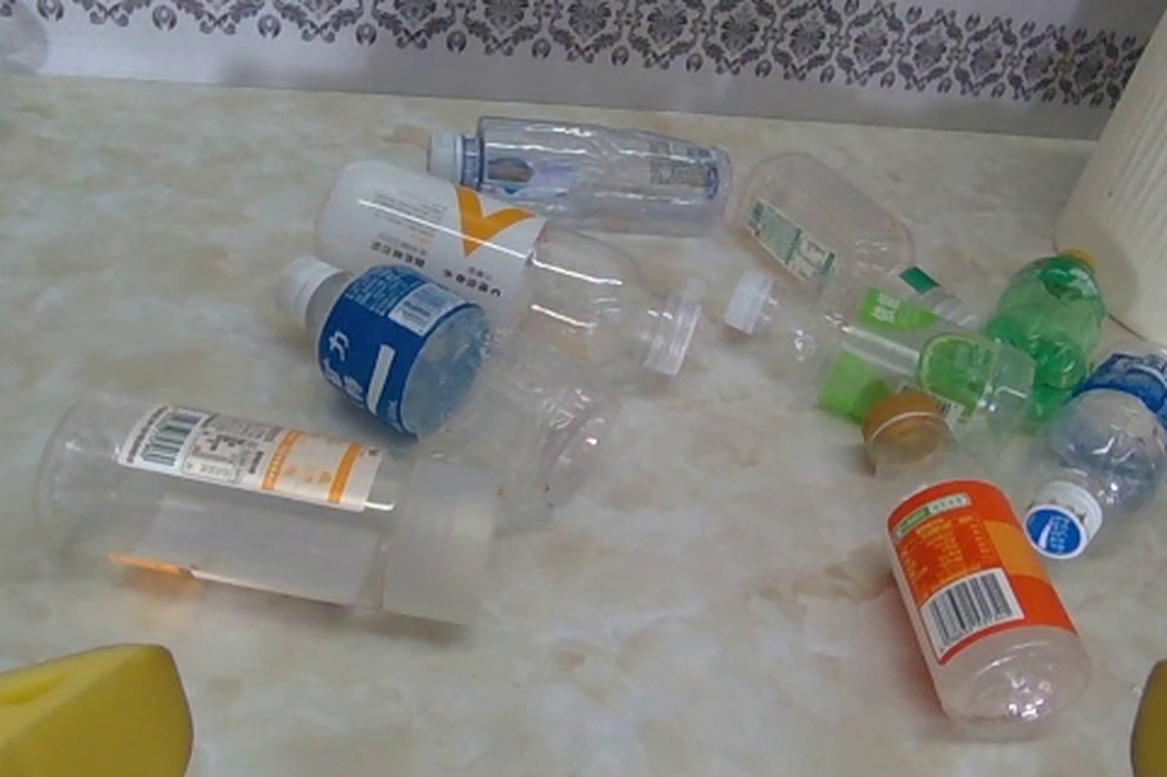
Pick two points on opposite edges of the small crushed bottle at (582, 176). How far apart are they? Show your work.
Actual span ~ 18.2 cm
Edges: (428, 157), (726, 194)
Span in the image = sqrt((726 - 428)**2 + (194 - 157)**2) = 300 px
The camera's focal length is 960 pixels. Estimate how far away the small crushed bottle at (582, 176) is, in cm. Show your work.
Distance from the camera = focal length * actual span / span in the image = 960 * 18.2 / 300 = 58.2 cm
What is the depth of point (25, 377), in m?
0.403
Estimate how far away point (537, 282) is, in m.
0.456
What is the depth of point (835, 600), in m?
0.417
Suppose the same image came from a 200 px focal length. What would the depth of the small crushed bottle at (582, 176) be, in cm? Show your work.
Distance from the camera = focal length * actual span / span in the image = 200 * 18.2 / 300 = 12.1 cm
